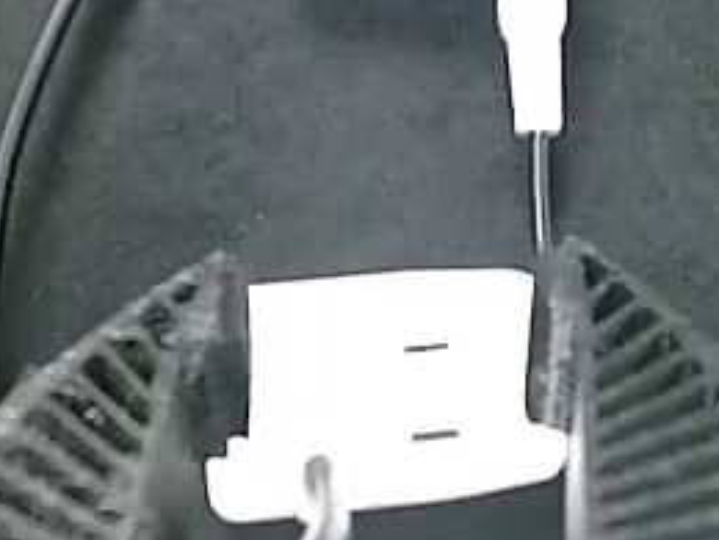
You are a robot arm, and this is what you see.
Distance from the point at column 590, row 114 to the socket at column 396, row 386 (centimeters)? 7
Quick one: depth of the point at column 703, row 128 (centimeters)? 20
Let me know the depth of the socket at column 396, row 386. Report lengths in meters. 0.15
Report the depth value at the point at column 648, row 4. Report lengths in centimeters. 21
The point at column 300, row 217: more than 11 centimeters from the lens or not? yep
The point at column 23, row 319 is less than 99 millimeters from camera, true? nope
